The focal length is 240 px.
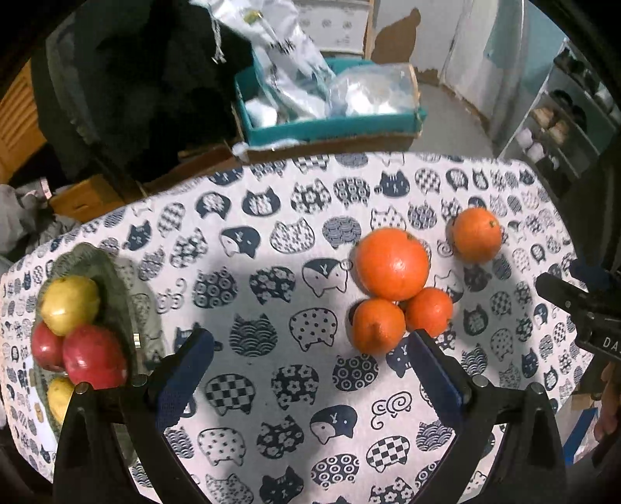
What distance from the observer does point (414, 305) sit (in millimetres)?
181

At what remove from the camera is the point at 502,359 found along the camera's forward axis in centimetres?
18.4

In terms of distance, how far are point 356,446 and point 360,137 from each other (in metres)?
0.443

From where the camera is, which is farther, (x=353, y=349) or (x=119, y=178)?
(x=119, y=178)

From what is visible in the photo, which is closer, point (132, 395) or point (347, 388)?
point (132, 395)

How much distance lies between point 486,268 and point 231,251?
0.289 meters

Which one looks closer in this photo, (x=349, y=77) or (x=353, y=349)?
(x=353, y=349)

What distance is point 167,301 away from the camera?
0.186m

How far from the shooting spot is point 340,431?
0.158m

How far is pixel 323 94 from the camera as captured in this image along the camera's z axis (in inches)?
14.33

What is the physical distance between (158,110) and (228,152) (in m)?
0.239

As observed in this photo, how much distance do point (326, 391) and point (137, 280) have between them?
0.213m

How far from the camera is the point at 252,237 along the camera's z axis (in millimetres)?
220

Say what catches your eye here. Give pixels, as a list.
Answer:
- yellow fruit (70, 299)

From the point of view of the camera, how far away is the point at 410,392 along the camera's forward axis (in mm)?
177

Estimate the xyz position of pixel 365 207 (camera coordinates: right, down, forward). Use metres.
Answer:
(0.060, -0.058, 0.245)

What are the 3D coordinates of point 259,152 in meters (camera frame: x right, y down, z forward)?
(-0.081, -0.180, 0.359)

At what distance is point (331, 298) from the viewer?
0.675ft
